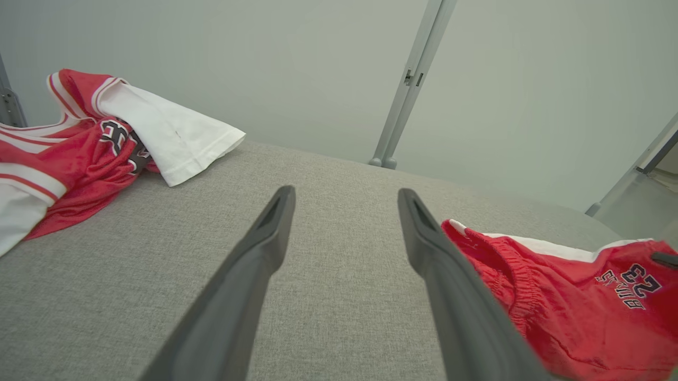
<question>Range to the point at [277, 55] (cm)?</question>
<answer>The z-distance from the camera to the point at [277, 55] is 59.4 centimetres.</answer>
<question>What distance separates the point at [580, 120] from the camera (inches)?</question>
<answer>The point at [580, 120] has a depth from the camera of 30.3 inches.</answer>
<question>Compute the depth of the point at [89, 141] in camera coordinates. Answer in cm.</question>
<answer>The point at [89, 141] sits 21.9 centimetres from the camera.</answer>
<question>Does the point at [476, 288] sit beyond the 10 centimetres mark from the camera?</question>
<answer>no</answer>
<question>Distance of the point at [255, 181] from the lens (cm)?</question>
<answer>The point at [255, 181] is at a depth of 30.5 centimetres.</answer>
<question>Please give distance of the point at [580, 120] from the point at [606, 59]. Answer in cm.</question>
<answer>Measured point to point, the point at [580, 120] and the point at [606, 59] are 17.9 centimetres apart.</answer>
